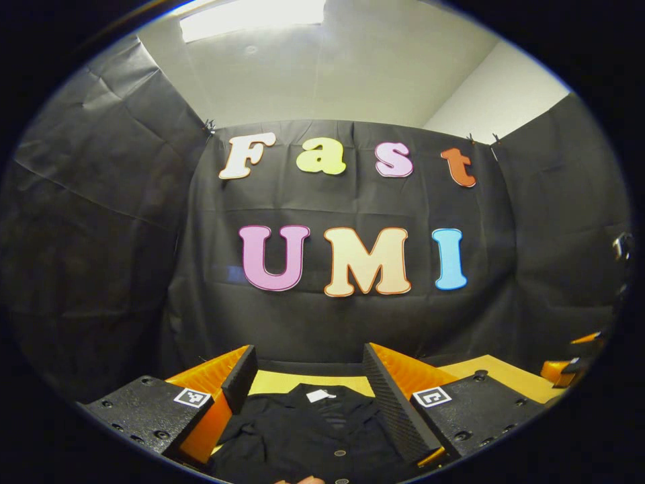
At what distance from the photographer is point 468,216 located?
74.0cm

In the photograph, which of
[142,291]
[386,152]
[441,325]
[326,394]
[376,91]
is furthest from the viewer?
[376,91]

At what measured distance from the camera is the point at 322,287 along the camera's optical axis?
2.538ft

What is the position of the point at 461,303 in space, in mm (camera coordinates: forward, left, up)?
(693, -563, -277)

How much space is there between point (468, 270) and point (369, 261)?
0.427 meters

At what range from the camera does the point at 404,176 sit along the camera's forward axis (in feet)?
2.705

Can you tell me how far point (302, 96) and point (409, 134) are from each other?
1.432 metres

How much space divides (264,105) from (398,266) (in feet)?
7.031

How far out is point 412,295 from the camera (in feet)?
2.412

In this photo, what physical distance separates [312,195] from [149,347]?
1.003 meters

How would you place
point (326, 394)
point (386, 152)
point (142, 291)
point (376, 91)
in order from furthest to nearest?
point (376, 91) > point (386, 152) > point (142, 291) > point (326, 394)

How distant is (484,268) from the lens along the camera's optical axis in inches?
27.35

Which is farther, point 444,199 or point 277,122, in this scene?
point 277,122

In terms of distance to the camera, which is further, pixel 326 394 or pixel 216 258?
pixel 216 258

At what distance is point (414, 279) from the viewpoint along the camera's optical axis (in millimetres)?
744

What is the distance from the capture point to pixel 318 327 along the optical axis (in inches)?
29.34

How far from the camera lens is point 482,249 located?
71.2 cm

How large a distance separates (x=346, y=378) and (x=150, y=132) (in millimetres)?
1239

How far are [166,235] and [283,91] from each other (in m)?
1.863

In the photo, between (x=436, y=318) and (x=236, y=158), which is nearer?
(x=436, y=318)

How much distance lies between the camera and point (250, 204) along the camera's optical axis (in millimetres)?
873

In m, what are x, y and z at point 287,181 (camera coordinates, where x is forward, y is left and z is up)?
(0.879, 0.148, 0.296)

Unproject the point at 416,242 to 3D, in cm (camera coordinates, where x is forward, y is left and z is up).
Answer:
(76.5, -36.5, -0.1)
